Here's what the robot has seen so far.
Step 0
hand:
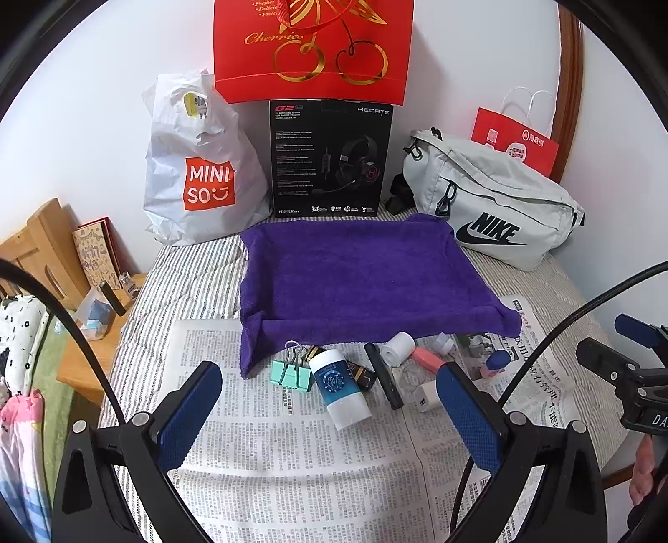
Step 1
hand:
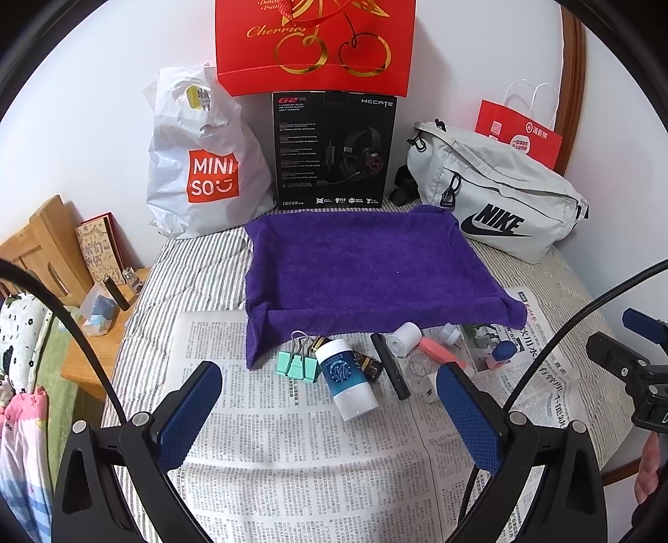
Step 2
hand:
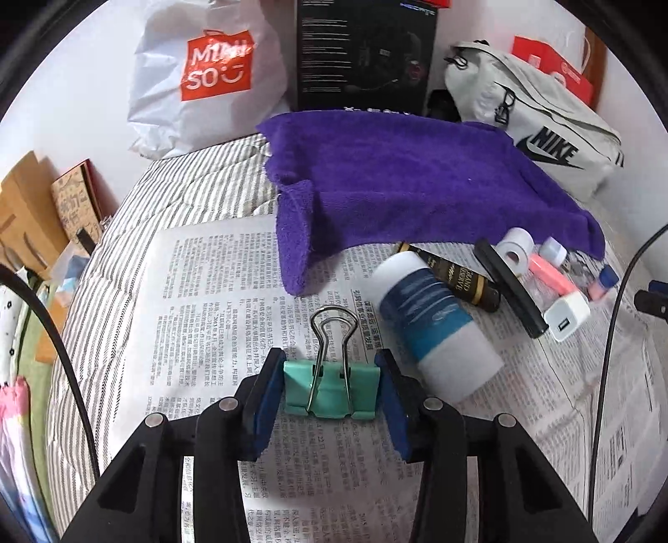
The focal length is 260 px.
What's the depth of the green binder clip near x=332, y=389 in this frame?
The camera is 10.4 centimetres from the green binder clip near x=332, y=389.
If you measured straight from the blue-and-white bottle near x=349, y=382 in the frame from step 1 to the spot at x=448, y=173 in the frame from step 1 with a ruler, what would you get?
About 38.1 centimetres, straight-line.
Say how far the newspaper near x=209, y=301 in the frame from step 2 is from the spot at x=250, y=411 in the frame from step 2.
Best guess: 9.1 centimetres.
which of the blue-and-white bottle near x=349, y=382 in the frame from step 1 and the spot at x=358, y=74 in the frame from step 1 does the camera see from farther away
It's the spot at x=358, y=74 in the frame from step 1.
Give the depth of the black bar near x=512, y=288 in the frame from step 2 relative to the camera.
Roughly 13.7 centimetres from the viewpoint.
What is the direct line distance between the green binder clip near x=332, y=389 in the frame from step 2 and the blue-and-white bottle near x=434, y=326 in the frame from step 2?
About 5.2 centimetres.
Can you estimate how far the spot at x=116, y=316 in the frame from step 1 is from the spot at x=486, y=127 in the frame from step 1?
Around 101.4 centimetres, point to point.
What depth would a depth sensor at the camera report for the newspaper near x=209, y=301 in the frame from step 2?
Looks like 14.3 centimetres.
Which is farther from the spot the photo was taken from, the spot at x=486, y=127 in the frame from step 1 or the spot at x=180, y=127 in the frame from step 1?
Farther: the spot at x=486, y=127 in the frame from step 1
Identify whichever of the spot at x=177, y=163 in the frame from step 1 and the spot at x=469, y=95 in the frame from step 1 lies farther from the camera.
The farther one is the spot at x=469, y=95 in the frame from step 1.
